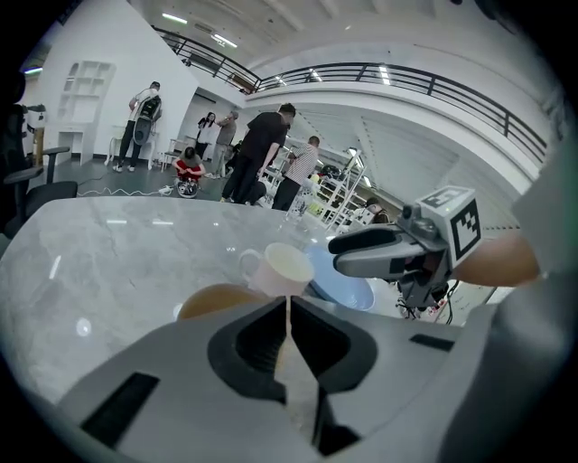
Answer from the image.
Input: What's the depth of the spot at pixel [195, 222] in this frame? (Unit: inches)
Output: 12.0 inches
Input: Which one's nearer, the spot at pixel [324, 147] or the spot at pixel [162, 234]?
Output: The spot at pixel [162, 234]
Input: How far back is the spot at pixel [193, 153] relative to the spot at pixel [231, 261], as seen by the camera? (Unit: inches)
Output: 63.9 inches
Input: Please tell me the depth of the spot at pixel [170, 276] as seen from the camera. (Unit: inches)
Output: 6.6 inches
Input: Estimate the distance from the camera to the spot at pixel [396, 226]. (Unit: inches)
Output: 6.7 inches
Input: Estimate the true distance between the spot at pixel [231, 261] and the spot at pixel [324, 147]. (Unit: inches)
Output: 94.2 inches
